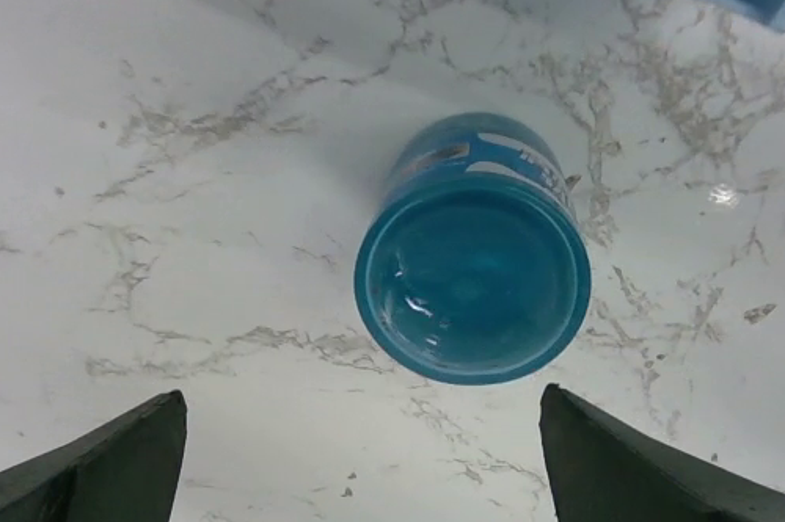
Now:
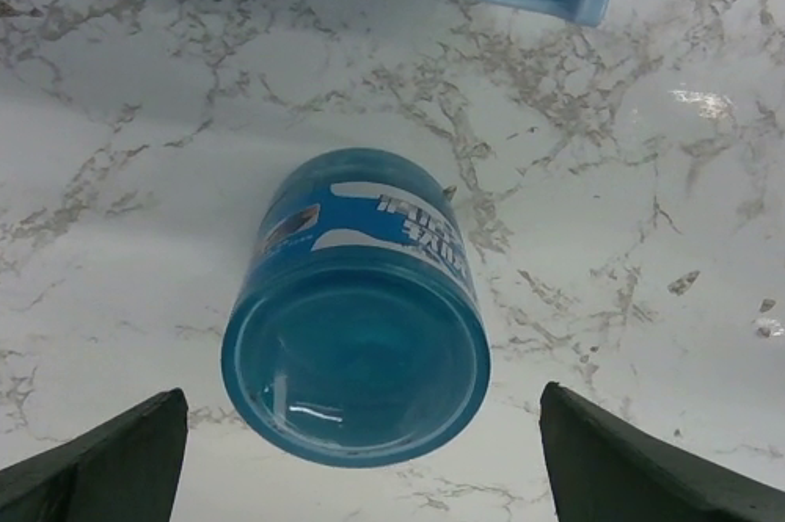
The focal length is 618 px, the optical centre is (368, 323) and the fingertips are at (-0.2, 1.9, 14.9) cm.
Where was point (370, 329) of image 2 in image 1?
[495, 252]
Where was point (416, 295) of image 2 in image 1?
[544, 230]
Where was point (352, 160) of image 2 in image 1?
[498, 122]
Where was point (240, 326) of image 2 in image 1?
[386, 223]
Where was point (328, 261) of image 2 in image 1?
[480, 181]
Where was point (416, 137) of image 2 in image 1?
[560, 123]
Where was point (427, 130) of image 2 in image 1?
[571, 120]
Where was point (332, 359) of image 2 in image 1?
[451, 273]
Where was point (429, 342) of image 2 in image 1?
[539, 276]
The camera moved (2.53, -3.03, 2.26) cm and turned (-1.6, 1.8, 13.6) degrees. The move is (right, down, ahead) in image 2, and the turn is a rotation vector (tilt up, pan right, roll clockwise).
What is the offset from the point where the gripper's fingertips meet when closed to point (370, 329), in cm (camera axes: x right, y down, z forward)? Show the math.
Match in image 1: (495, 252)
Lens distortion: small
Without the rotation = (495, 252) rotated by (1.6, -1.8, -13.6) degrees = (453, 209)
Shift in y = 209 - 329 = -120 px
Pixels from centre = 209 - 323 = -114 px
Depth = (focal length * move down - pixels from centre * move ahead) / shift = (618 * (-3.03) - (-114) * 2.26) / (-120) = (-1872.54 - (-257.64)) / (-120) = -1614.9 / (-120) = 13.5 cm
Right of the camera = (x - centre x) * depth / focal length = (370 - 368) * 13.5 / 618 = 0.0 cm
Down from the camera = (y - centre y) * depth / focal length = (329 - 323) * 13.5 / 618 = 0.1 cm
From the fingertips = (right, down, depth) - fingertips = (0.0, 0.1, 13.5) - (-0.2, 1.9, 14.9) = (0.2, -1.8, -1.4) cm
Between the fingers? no
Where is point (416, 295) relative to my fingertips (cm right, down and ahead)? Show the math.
Match in image 1: (544, 230)
Lens distortion: small
Without the rotation = (544, 230) rotated by (1.6, -1.8, -13.6) degrees = (496, 177)
Shift in y = 177 - 295 = -118 px
Pixels from centre = 177 - 323 = -146 px
Depth = (focal length * move down - pixels from centre * move ahead) / shift = (618 * (-3.03) - (-146) * 2.26) / (-118) = (-1872.54 - (-329.96)) / (-118) = -1542.58 / (-118) = 13.1 cm
Right of the camera = (x - centre x) * depth / focal length = (416 - 368) * 13.1 / 618 = 1.0 cm
Down from the camera = (y - centre y) * depth / focal length = (295 - 323) * 13.1 / 618 = -0.6 cm
From the fingertips = (right, down, depth) - fingertips = (1.0, -0.6, 13.1) - (-0.2, 1.9, 14.9) = (1.2, -2.5, -1.8) cm
Between the fingers? no
